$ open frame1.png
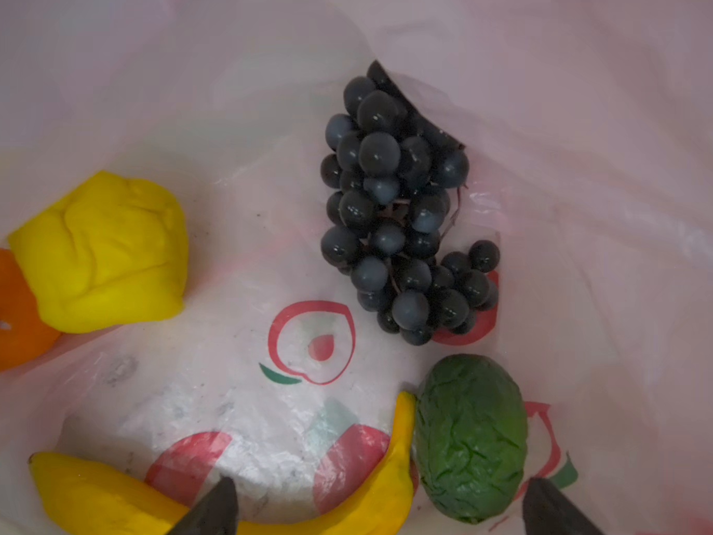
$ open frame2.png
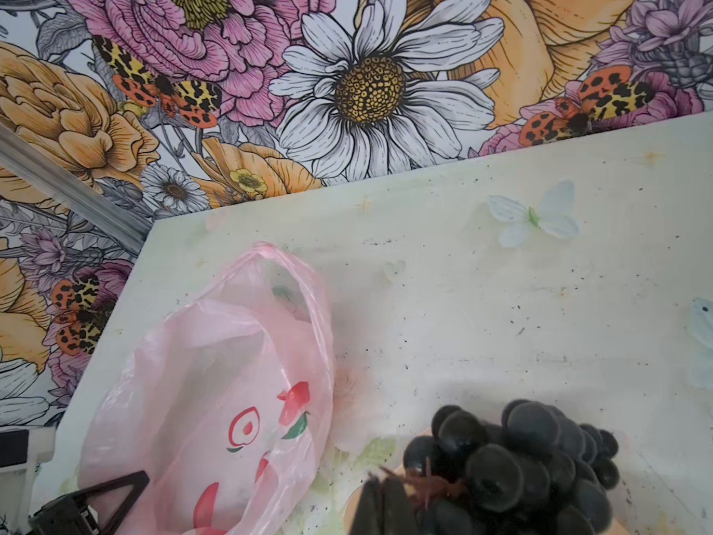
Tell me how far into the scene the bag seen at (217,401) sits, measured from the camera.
497 millimetres.

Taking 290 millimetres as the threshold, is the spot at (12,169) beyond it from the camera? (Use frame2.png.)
Yes.

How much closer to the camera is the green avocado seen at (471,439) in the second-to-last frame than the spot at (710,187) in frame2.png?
216 millimetres.

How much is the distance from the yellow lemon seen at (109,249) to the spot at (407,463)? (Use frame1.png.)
168 millimetres.

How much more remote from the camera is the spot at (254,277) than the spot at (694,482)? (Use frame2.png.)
154 millimetres.

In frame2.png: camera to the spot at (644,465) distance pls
269 millimetres.

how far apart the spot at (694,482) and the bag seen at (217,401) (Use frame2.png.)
530 millimetres.

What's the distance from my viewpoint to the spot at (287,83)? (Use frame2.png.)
495 millimetres.

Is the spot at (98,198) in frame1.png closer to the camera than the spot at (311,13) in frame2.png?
Yes.

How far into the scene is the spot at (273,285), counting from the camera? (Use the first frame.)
204 millimetres.

